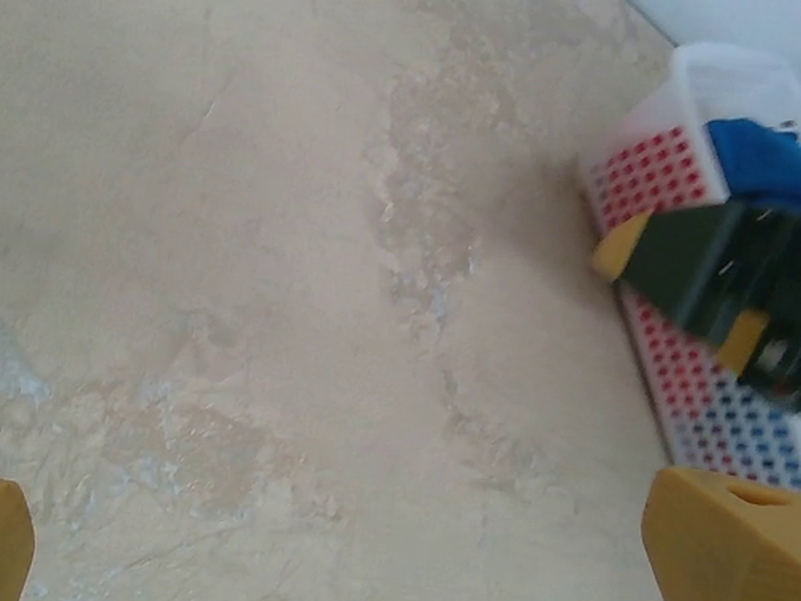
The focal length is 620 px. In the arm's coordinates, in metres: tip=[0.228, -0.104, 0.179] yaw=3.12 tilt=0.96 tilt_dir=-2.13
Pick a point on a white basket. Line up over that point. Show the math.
White basket: at (657, 164)
Where the gripper would land: (55, 487)
Gap right in the image ≈ 0.346 m
Gap up in the image ≈ 0.214 m
Image right, in the arm's axes = (cos(yaw), sin(yaw)) = (cos(3.12), sin(3.12)) = (-1.000, 0.022)
Image up, in the arm's axes = (-sin(yaw), cos(yaw)) = (-0.022, -1.000)
Move = gap right * image right + gap up * image up = 0.346 * (-1.000, 0.022) + 0.214 * (-0.022, -1.000) = (-0.351, -0.206) m
New position = tip + move = (0.228, -0.104) + (-0.351, -0.206) = (-0.123, -0.310) m
Length of the move = sqrt((-0.351)^2 + (-0.206)^2) = 0.407 m
Lined up before the move (within 0.02 m)? 0.407 >= 0.02, so no
